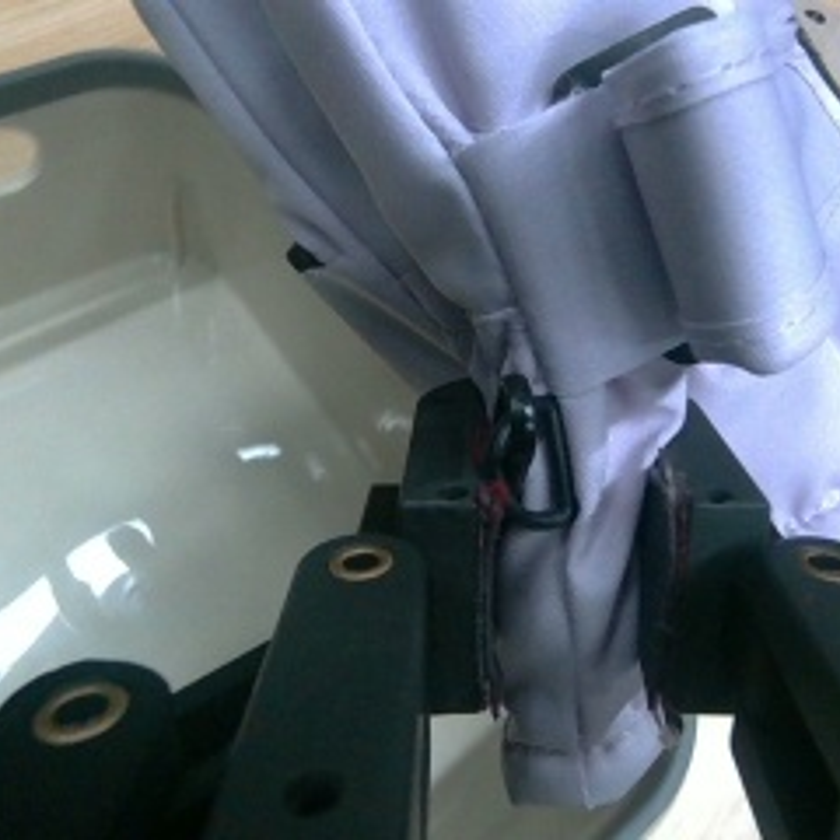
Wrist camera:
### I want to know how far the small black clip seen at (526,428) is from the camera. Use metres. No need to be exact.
0.08 metres

